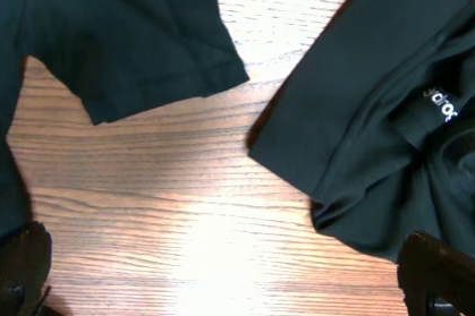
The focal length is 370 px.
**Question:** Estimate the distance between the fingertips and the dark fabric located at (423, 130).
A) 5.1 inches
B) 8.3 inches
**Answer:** B

